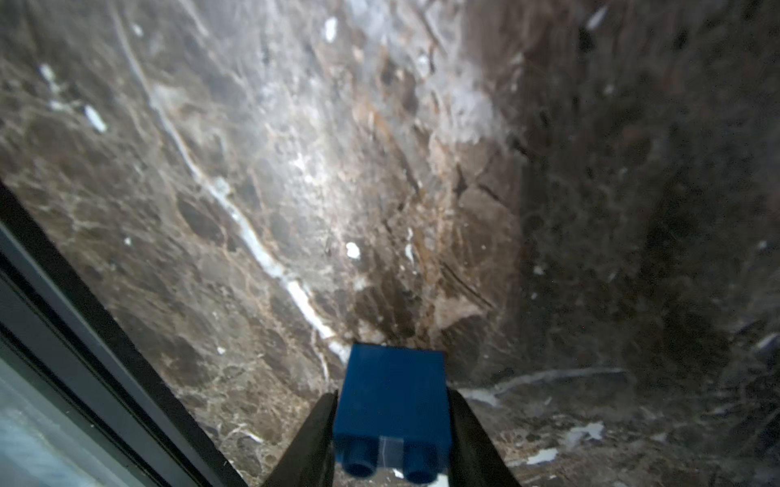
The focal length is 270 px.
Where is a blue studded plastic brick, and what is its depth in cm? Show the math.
Position in the image: (391, 427)
Opposite edges: (337, 408), (449, 419)
Apparent span = √((449 - 337)² + (419 - 408)²) = 113 px
Real span ≈ 3.2 cm
Distance from the camera = focal length · real span / apparent span = 270 · 3.2 / 113 = 7.6 cm
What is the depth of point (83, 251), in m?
0.090
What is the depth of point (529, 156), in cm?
6.4
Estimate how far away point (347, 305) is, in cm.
9.0
